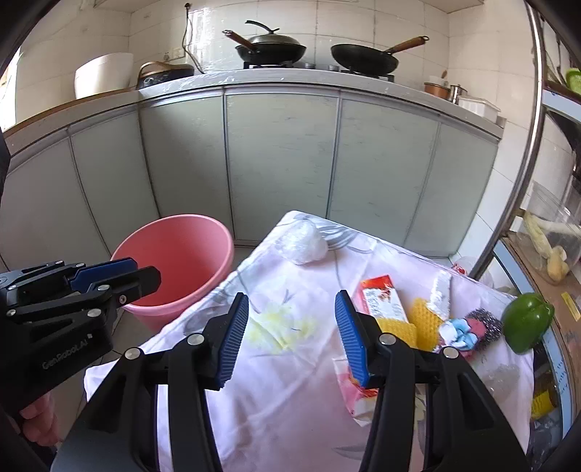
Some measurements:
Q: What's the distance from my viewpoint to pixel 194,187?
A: 0.842 metres
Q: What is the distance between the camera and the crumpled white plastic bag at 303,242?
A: 0.298 metres
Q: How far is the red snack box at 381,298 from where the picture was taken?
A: 0.243 metres
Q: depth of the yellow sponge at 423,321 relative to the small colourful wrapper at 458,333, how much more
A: 0.065 metres
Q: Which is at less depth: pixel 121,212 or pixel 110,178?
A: pixel 110,178
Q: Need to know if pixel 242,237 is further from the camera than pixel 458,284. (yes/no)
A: yes
